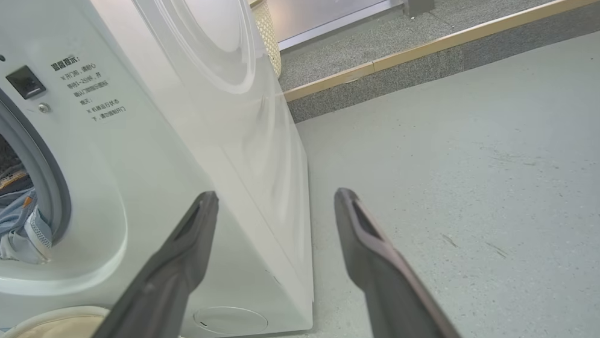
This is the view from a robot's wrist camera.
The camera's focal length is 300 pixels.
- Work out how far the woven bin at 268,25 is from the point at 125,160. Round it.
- 0.72 m
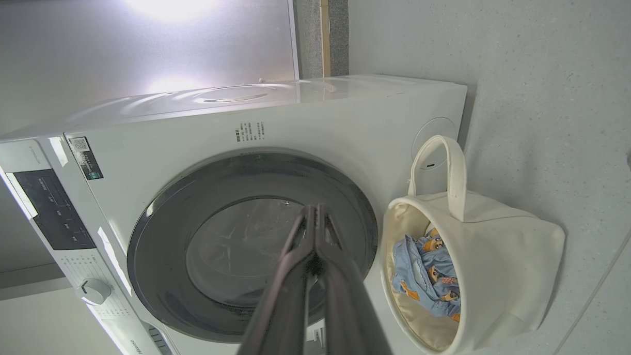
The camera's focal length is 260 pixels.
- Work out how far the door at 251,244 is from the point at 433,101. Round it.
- 0.46 m
